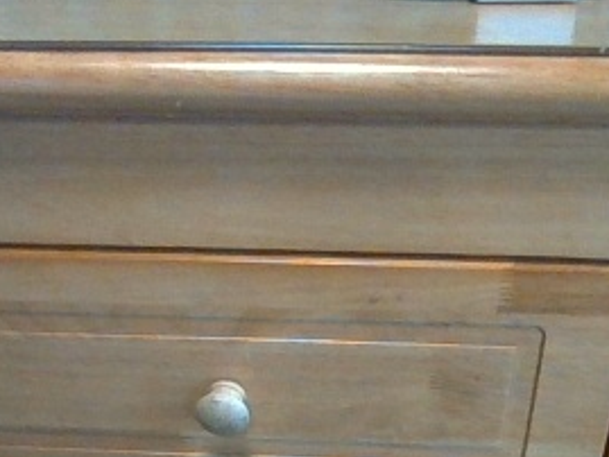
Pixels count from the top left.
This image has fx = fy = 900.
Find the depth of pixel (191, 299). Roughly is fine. Around 41 centimeters.
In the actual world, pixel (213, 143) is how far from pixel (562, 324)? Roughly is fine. Around 18 centimeters.
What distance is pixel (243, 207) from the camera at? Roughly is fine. Around 39 centimeters.
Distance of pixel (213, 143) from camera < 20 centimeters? No.
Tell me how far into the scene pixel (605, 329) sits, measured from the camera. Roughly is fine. Around 41 centimeters.
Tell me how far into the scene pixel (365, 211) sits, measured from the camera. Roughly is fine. Around 39 centimeters.
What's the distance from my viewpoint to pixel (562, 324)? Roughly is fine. Around 41 centimeters.
